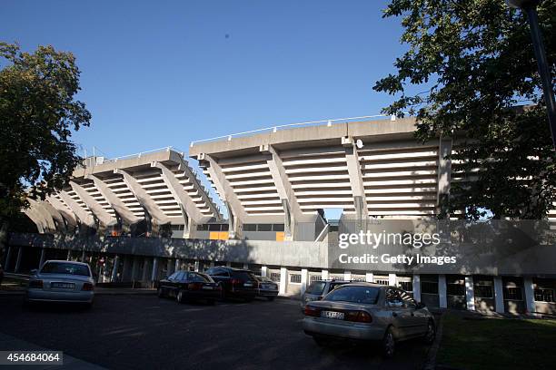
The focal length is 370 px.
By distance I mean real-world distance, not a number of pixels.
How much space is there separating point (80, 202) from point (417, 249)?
39.5 metres

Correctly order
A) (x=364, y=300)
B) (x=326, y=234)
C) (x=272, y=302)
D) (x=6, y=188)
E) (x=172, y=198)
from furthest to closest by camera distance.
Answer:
(x=172, y=198) > (x=326, y=234) > (x=272, y=302) > (x=6, y=188) > (x=364, y=300)

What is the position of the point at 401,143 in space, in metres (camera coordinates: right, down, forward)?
(7.47, -2.51, 22.31)

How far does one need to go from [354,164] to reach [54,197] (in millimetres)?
40862

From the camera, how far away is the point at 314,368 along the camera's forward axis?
601 centimetres

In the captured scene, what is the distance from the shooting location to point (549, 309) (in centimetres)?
2108

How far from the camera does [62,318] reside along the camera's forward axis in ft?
30.7

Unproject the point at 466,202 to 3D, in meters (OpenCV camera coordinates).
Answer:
(5.34, 0.50, 10.41)

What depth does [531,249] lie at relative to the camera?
805 inches

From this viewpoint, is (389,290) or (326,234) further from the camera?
(326,234)

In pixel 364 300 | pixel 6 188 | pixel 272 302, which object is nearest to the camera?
pixel 364 300

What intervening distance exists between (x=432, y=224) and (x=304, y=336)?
16.6 metres

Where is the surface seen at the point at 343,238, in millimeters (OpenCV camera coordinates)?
(4486, 3620, 25047)

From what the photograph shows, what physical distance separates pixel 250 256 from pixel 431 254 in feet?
41.7

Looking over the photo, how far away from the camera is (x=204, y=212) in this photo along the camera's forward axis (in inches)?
1347

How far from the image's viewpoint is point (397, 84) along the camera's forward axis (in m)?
9.66

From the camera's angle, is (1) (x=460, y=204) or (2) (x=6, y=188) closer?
(1) (x=460, y=204)

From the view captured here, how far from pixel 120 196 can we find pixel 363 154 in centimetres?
2662

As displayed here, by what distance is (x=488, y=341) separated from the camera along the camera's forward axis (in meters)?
8.44

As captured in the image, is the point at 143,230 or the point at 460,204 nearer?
the point at 460,204

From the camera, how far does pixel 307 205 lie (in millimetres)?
28078

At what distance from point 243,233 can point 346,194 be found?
32.2ft

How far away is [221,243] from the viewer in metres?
29.3
